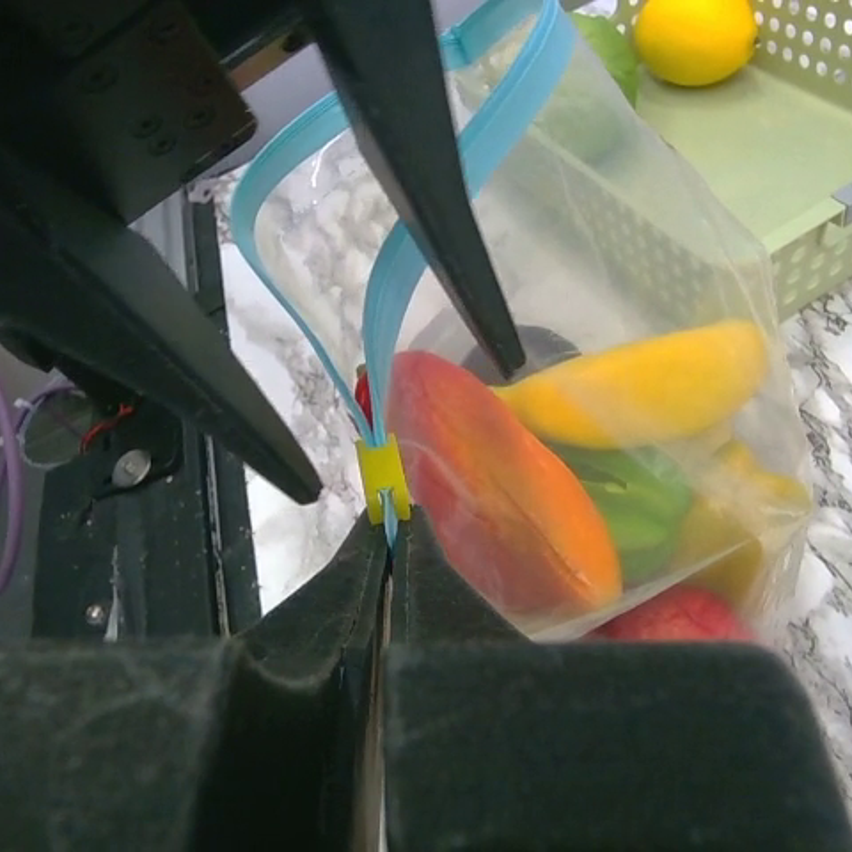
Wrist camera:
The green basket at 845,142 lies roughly 44.8 cm from the fingertips.
